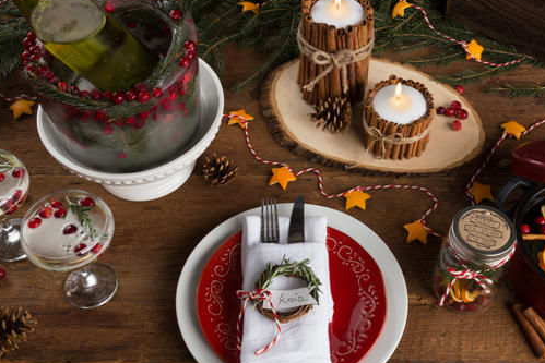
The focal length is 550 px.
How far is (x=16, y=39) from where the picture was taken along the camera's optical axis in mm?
1244

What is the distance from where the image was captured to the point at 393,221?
3.29ft

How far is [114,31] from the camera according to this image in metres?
0.86

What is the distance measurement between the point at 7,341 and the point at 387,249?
2.08 feet

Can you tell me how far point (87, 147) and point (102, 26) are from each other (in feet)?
0.62

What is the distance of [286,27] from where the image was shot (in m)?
1.25

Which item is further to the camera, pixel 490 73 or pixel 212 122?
pixel 490 73

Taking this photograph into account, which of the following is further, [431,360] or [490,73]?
[490,73]

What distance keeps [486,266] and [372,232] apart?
203mm

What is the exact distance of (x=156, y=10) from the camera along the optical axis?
89cm

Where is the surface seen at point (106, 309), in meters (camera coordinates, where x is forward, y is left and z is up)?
(0.93, 0.28, -0.21)

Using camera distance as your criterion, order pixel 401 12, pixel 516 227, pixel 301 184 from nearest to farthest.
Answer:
1. pixel 516 227
2. pixel 301 184
3. pixel 401 12

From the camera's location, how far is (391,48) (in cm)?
125

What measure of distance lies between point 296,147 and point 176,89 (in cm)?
33

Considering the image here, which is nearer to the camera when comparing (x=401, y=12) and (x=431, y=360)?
(x=431, y=360)

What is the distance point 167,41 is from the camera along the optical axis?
94 centimetres

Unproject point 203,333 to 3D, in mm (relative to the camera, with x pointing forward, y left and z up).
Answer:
(845, 105, -233)

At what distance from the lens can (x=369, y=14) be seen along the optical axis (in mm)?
1044

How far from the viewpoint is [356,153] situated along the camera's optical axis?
109 cm

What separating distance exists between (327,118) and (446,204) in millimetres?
286

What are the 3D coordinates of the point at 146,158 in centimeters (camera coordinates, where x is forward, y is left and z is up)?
(92, 21, 4)

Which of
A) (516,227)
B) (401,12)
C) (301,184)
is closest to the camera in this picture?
(516,227)

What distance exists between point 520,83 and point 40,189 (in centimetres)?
102
